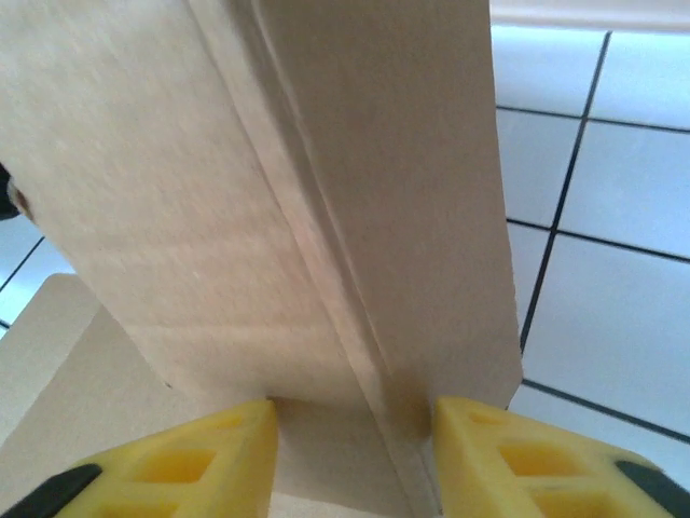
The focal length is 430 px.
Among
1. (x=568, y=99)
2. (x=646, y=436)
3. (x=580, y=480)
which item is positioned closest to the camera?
(x=580, y=480)

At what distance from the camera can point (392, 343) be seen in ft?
0.269

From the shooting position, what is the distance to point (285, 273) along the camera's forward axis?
0.233ft

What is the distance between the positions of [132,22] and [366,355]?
6.2cm

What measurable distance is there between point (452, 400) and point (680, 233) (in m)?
0.248

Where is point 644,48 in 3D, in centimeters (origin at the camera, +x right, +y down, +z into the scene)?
(23.1, -16.6, 32.5)

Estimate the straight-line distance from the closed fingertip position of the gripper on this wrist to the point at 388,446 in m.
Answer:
0.009

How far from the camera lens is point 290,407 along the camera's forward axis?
9.6 cm

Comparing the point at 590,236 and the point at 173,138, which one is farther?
the point at 590,236

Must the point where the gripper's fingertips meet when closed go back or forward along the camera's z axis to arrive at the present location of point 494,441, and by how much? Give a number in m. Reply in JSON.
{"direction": "back", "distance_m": 0.024}

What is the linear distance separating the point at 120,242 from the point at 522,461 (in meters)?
0.086

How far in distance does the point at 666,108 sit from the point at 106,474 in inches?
14.80

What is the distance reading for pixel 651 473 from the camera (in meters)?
0.061

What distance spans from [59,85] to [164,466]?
6.4 cm

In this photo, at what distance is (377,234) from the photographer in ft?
0.244

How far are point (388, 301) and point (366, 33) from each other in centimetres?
4.5

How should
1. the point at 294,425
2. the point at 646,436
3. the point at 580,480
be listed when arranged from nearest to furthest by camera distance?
the point at 580,480 < the point at 294,425 < the point at 646,436

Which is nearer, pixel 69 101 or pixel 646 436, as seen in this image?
pixel 69 101

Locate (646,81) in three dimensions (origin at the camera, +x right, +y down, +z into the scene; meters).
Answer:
(0.222, -0.134, 0.310)

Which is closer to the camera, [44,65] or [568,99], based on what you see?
[44,65]

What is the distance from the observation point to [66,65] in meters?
0.064

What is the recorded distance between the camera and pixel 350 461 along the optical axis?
0.098 meters

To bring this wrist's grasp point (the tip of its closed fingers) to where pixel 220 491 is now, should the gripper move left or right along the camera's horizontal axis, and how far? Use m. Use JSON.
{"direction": "left", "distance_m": 0.019}

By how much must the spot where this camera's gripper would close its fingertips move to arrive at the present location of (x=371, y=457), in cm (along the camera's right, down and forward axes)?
(0.4, 0.8, 0.0)

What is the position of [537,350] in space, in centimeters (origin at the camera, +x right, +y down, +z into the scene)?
(10.9, 4.9, 23.9)

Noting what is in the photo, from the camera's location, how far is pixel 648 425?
0.688ft

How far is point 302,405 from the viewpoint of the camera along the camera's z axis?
0.307 feet
